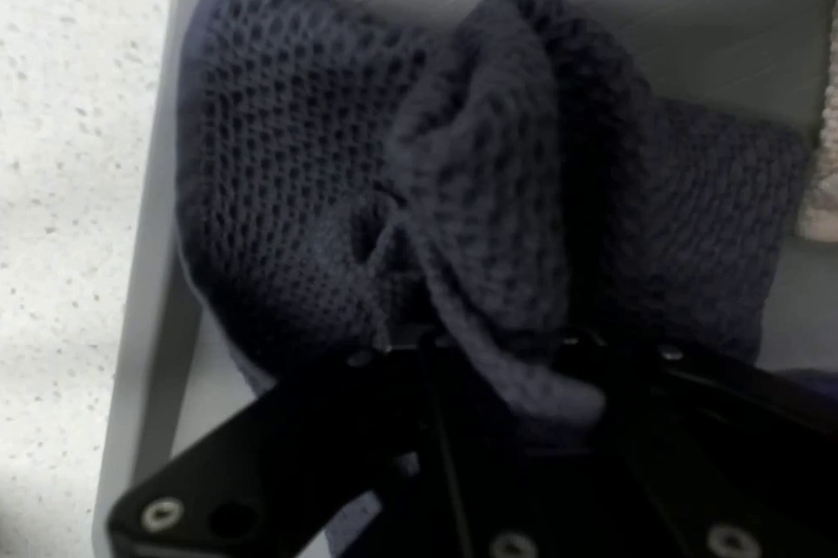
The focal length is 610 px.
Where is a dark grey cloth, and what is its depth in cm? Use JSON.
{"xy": [457, 178], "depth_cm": 11.1}
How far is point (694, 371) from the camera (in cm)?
11.1
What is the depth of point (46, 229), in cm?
19.4
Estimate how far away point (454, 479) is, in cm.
8.0
